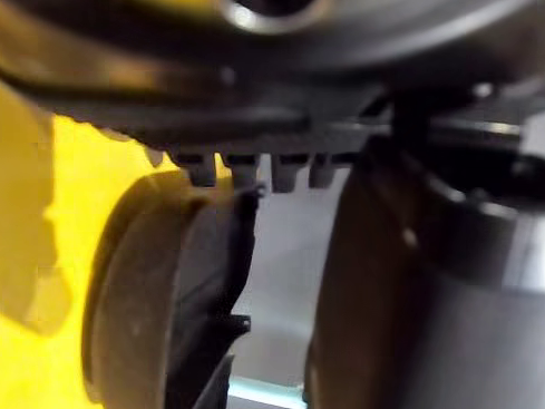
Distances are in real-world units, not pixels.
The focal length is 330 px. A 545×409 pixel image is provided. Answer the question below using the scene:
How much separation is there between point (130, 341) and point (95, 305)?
0.023m

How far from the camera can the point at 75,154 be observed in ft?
0.418

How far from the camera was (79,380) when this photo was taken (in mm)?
149

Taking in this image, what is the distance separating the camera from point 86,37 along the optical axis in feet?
0.147

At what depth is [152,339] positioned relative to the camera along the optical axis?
14.7 cm

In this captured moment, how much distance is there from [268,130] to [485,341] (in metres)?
0.048

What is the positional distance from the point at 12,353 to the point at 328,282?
112mm

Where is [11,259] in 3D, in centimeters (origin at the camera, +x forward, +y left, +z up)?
(10.5, 8.4, -1.8)

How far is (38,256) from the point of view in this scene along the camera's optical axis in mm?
116

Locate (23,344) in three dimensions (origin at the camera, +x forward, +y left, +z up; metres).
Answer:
(0.114, 0.087, -0.049)

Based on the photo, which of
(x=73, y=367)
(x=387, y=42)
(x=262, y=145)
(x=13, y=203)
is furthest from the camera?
(x=73, y=367)

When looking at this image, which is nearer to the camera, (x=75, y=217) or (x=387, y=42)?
(x=387, y=42)

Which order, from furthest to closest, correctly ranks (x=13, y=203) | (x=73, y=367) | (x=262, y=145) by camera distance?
(x=73, y=367), (x=13, y=203), (x=262, y=145)

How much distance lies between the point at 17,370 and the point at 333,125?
13.3cm

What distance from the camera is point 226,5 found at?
44mm

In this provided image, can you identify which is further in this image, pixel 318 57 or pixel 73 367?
pixel 73 367

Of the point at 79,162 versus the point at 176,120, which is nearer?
the point at 176,120

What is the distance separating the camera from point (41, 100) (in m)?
0.062

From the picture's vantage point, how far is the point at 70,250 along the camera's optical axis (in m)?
0.132

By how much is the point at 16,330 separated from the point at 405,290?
0.127 meters

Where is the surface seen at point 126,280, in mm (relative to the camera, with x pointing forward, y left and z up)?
(151, 67, -35)

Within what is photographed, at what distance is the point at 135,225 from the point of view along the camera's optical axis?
161mm

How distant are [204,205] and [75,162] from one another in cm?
6.3
